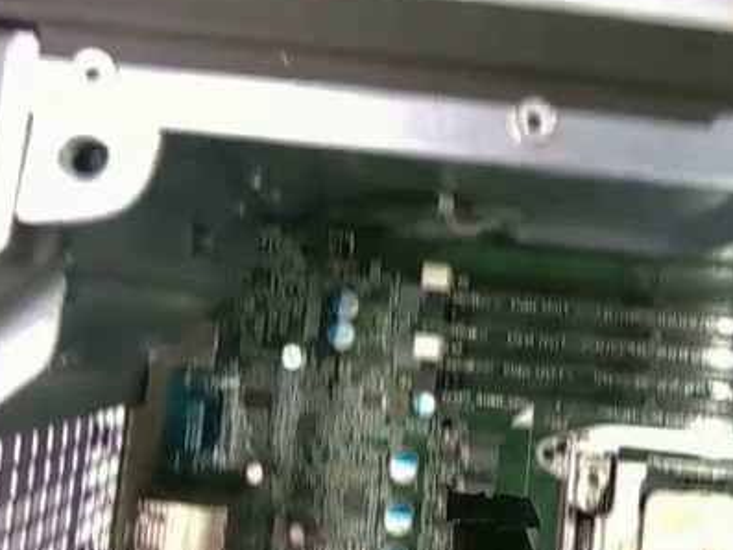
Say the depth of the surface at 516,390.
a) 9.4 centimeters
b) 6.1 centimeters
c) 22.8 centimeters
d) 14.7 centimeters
c) 22.8 centimeters
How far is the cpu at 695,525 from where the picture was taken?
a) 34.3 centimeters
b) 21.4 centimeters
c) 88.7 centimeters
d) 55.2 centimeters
b) 21.4 centimeters
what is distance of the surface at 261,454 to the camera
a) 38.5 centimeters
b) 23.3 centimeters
b) 23.3 centimeters
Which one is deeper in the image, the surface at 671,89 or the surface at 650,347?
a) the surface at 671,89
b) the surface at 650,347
b) the surface at 650,347
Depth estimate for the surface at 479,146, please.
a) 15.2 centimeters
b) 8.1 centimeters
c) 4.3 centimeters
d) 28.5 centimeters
b) 8.1 centimeters
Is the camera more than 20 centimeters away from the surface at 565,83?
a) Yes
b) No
b) No
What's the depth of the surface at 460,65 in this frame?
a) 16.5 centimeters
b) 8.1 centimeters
b) 8.1 centimeters
